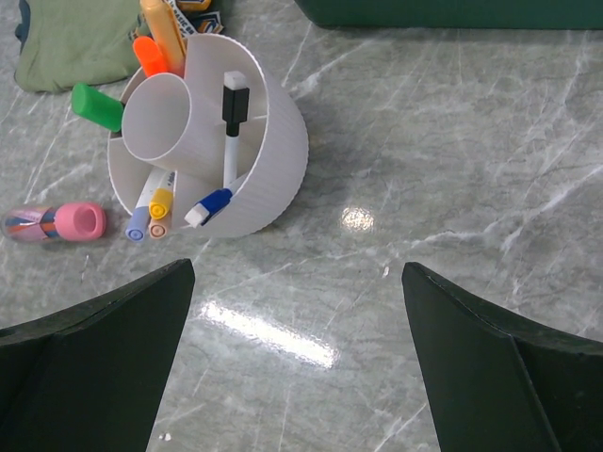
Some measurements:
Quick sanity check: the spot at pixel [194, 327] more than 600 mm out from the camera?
Nope
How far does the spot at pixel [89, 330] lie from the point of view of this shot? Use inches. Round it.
3 in
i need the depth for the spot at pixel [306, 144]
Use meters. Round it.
0.30 m
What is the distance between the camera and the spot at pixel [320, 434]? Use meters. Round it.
0.30 m
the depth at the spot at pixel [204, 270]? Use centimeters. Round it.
36 cm
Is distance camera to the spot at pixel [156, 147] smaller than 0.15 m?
Nope
